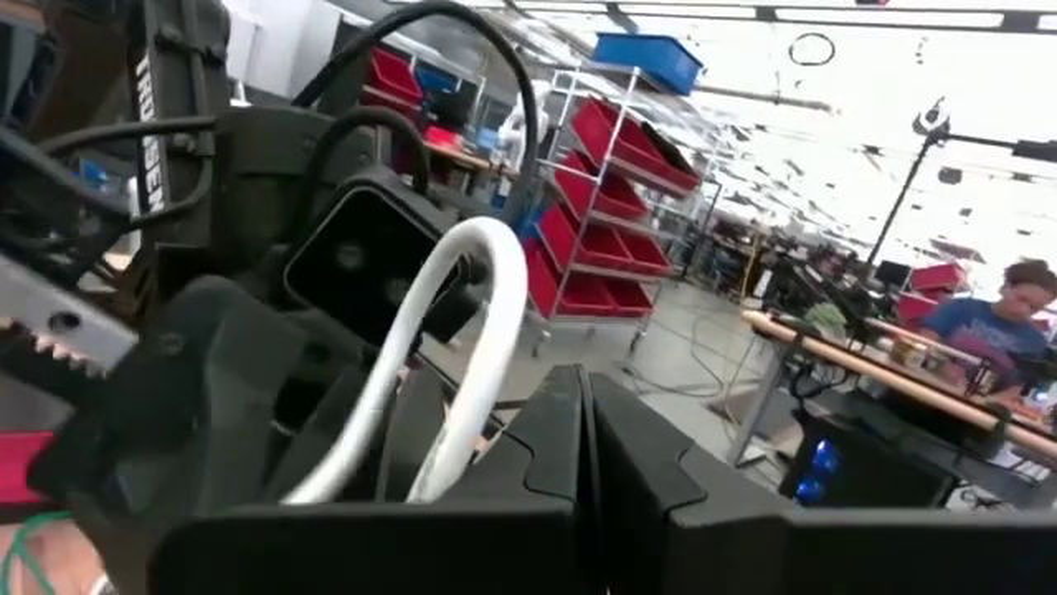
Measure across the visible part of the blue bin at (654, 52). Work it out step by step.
Real size ≈ 63.0 cm
Edge pixels: (598, 35), (697, 75)
Size in pixels = √((697 − 598)² + (75 − 35)²) = 107 px
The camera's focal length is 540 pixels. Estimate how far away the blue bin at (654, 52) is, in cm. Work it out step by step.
Distance = focal length × real size / size in pixels = 540 × 63.0 / 107 = 317.9 cm
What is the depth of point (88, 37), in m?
0.36
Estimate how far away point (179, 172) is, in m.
0.27
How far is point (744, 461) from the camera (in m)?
2.69
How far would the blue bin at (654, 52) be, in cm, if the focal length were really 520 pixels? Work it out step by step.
Distance = focal length × real size / size in pixels = 520 × 63.0 / 107 = 306.2 cm
